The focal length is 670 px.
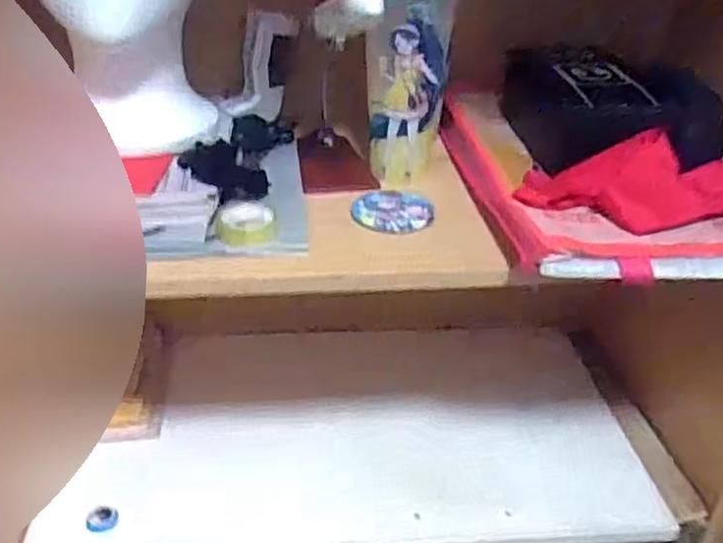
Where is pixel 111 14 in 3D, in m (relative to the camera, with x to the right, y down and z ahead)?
(-0.198, -0.203, 0.532)

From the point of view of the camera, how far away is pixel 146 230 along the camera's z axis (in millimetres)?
516

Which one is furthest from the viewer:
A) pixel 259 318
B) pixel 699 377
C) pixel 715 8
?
pixel 259 318

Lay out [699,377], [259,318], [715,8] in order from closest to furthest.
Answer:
[715,8] < [699,377] < [259,318]

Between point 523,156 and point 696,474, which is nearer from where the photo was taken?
point 523,156

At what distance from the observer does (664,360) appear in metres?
0.737

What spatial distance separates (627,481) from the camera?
0.712m

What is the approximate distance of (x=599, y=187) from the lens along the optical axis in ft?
1.756

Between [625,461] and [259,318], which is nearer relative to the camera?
[625,461]

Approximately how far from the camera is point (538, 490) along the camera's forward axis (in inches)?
27.17

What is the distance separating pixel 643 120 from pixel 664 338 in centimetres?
26.6

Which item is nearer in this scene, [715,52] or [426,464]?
[715,52]

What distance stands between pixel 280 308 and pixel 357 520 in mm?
303

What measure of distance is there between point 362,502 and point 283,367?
249 mm

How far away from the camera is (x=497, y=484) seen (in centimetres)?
69.5

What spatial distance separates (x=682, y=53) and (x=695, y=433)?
1.276ft

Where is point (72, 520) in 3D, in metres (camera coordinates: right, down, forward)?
(-0.289, 0.248, 0.671)

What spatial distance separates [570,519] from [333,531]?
9.54 inches

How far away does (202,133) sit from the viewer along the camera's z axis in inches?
24.62

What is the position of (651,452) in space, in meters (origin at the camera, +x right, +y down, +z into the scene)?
(0.327, 0.203, 0.759)

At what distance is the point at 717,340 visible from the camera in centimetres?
66.1

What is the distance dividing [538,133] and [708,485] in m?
0.406

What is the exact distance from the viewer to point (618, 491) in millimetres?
702
